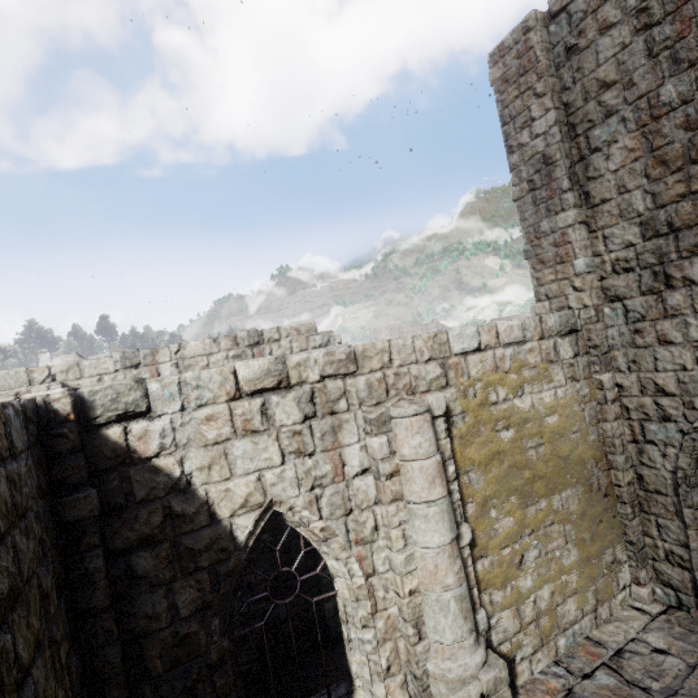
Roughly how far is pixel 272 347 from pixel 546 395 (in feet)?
19.5

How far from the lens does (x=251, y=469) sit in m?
5.30

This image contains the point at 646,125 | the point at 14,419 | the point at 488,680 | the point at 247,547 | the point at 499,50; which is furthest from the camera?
the point at 499,50

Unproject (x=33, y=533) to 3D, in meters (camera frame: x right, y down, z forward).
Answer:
(-2.59, 1.52, 3.47)

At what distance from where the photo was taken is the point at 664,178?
694 centimetres

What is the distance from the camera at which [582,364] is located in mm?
8220

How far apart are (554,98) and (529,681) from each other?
10670 mm

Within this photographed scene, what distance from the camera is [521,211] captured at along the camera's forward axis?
9.20m

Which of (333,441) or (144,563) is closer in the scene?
(144,563)

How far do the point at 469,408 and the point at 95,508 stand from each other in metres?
5.30

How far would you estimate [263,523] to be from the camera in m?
5.34

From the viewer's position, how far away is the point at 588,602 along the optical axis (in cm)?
765

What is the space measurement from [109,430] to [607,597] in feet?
30.1

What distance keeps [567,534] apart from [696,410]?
315 centimetres

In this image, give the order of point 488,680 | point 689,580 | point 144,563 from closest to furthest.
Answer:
point 144,563 → point 488,680 → point 689,580

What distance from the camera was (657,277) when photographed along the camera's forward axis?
7.30 m

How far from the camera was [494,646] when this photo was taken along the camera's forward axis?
6626 millimetres

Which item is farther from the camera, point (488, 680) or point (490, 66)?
point (490, 66)

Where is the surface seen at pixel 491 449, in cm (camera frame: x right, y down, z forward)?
(243, 170, 697)

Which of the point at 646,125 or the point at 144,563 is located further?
the point at 646,125

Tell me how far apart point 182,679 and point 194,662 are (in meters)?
0.19

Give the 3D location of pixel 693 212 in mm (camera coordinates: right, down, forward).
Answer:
(5617, -2214, 6657)

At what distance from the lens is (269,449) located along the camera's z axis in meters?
5.42
